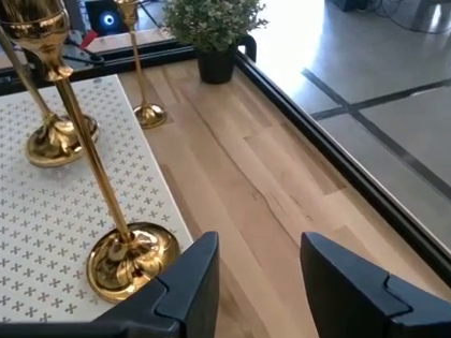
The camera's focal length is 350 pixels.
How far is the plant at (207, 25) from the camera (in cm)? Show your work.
Real size: about 16.1 cm
Endpoints: (166, 25), (262, 25)
Size in the image = 262 - 166 = 96 px
Depth = focal length * real size / size in the image = 350 * 16.1 / 96 = 58.7 cm
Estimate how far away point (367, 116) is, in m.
2.029
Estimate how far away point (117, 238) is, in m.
0.247
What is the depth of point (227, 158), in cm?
53.9
